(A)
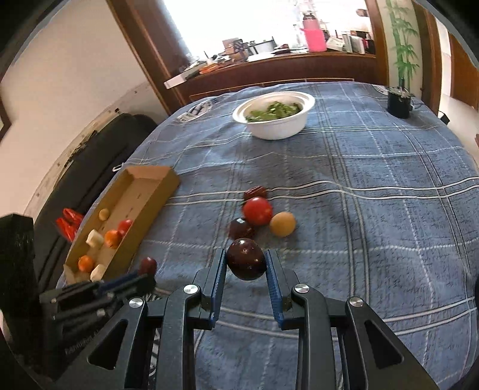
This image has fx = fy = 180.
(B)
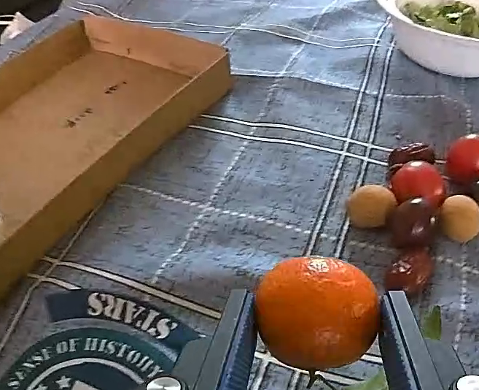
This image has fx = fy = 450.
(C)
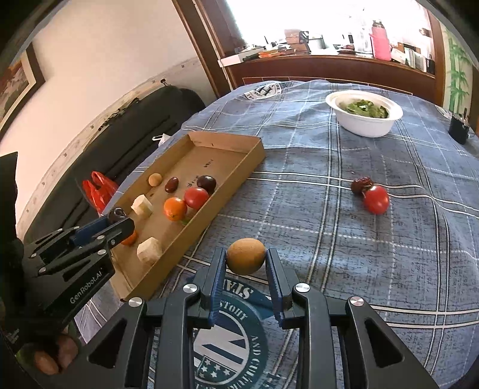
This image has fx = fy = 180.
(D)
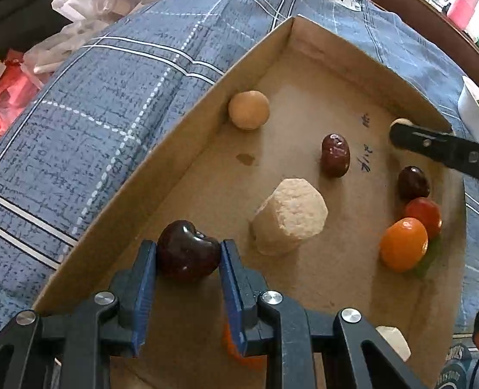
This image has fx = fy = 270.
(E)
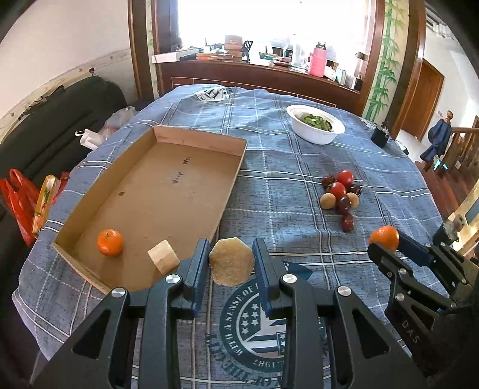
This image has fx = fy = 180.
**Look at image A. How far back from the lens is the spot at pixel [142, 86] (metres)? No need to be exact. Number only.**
1.19

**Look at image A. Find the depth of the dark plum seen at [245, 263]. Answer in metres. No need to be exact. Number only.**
0.11

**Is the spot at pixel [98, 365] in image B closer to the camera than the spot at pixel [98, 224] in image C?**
no

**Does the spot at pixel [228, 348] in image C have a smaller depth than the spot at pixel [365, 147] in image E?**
yes

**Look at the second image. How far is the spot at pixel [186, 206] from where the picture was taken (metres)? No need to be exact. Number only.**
0.28

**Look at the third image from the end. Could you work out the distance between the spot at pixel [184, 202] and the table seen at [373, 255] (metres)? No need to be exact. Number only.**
0.24

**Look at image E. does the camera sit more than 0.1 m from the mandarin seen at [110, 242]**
yes

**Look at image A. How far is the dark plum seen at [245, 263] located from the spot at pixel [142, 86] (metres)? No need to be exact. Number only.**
1.78

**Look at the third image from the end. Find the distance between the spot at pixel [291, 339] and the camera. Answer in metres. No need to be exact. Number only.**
0.13

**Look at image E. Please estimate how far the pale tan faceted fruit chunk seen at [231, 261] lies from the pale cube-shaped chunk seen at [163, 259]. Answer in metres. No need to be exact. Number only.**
0.11

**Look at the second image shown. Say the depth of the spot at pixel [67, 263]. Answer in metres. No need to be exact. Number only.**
0.25

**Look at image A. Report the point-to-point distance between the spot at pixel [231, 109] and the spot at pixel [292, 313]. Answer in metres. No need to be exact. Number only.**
0.52

